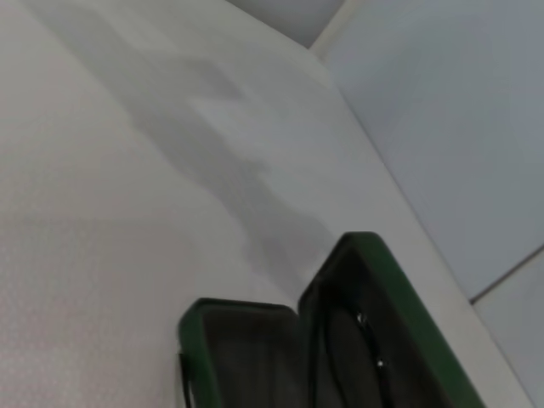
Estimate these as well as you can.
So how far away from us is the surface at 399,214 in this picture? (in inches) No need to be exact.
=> The camera is 18 in from the surface at 399,214.
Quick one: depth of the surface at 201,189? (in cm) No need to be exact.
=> The surface at 201,189 sits about 30 cm away.
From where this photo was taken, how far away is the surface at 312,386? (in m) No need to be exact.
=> Its depth is about 0.23 m.
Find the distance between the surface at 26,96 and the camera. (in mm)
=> I'd estimate 257 mm.
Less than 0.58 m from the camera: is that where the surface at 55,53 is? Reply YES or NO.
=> YES
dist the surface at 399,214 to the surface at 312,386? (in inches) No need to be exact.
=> About 10 in, straight-line.
